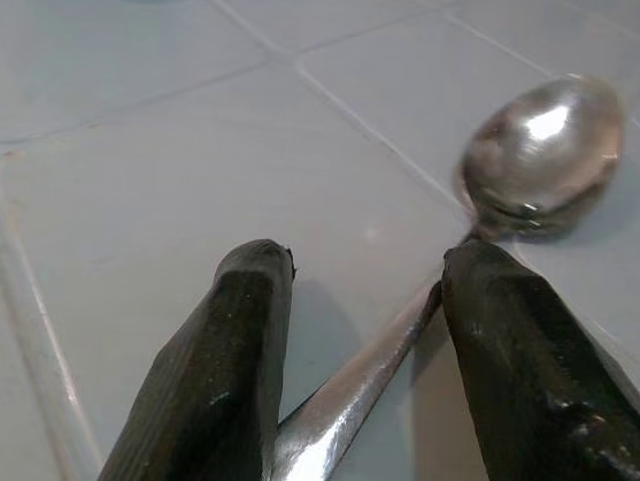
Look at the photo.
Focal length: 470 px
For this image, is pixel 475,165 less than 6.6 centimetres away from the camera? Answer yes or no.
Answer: no
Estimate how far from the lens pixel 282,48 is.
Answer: 19.2 centimetres
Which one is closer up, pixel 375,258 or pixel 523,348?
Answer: pixel 523,348
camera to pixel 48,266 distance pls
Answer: 11.1 centimetres
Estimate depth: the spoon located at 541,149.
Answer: 12.3 centimetres
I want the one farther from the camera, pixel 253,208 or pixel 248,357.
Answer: pixel 253,208
